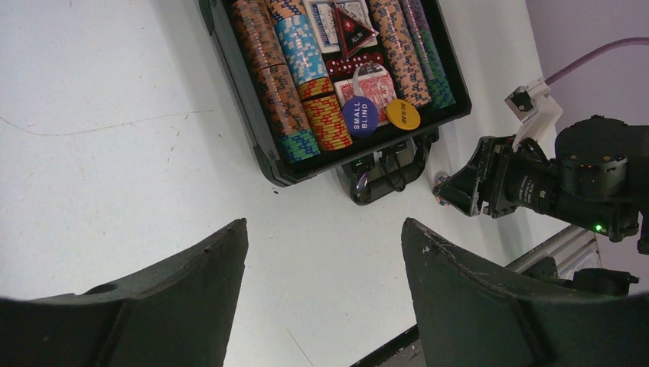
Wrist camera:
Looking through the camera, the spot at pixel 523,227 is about 59.6 centimeters away.
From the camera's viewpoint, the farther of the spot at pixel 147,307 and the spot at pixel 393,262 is the spot at pixel 393,262.
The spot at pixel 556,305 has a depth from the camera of 4.9 centimeters.
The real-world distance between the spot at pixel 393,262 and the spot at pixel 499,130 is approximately 34.1 centimeters.
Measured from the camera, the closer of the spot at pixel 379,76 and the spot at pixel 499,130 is the spot at pixel 379,76.
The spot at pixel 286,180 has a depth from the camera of 31.0 centimeters.
